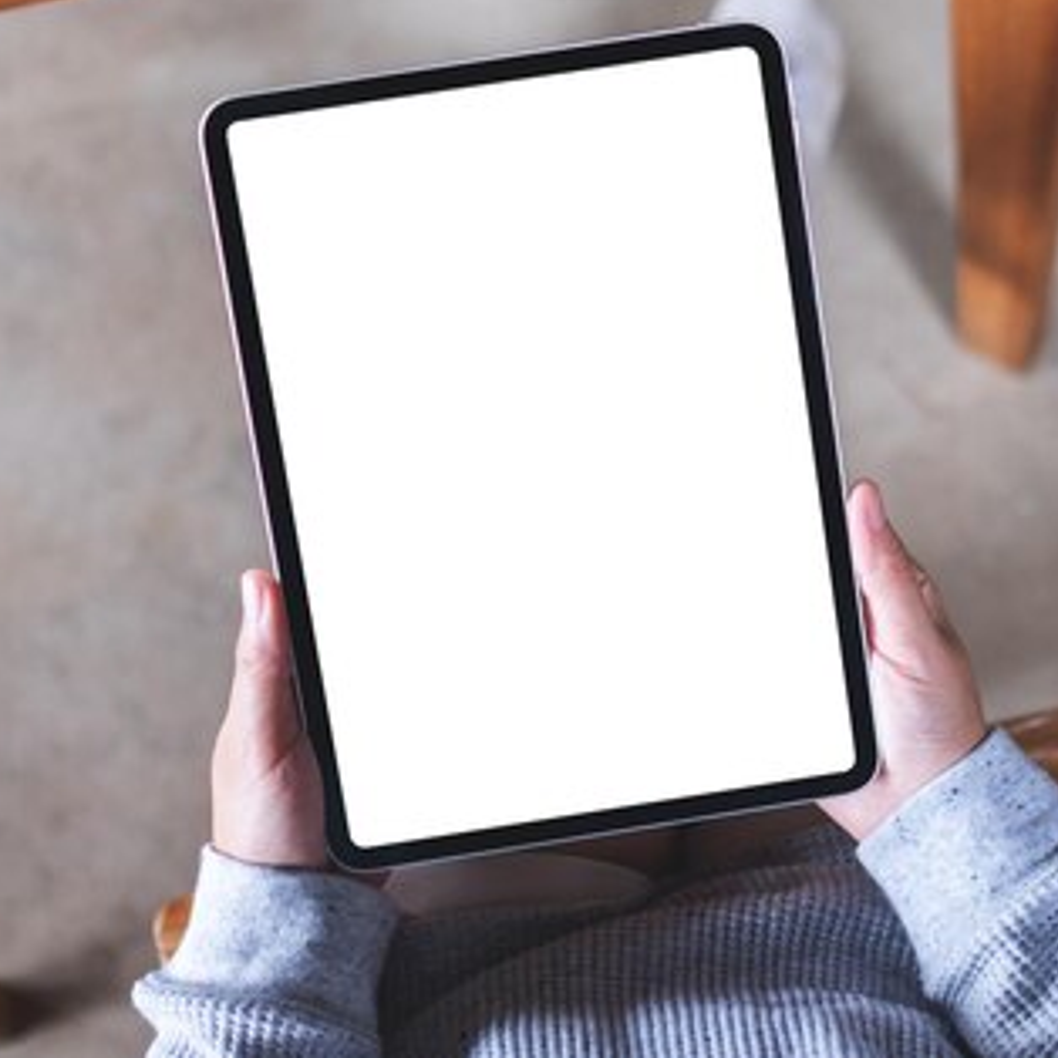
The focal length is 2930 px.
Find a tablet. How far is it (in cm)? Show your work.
Pixel: (547, 443)
Edges: (480, 65), (614, 827)
Apparent size = √((614 - 480)² + (827 - 65)²) = 774 px
Real size ≈ 27.6 cm
Distance from the camera = focal length · real size / apparent size = 2930 · 27.6 / 774 = 104.5 cm
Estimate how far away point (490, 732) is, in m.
1.055
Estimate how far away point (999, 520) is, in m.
1.535
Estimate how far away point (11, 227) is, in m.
1.584
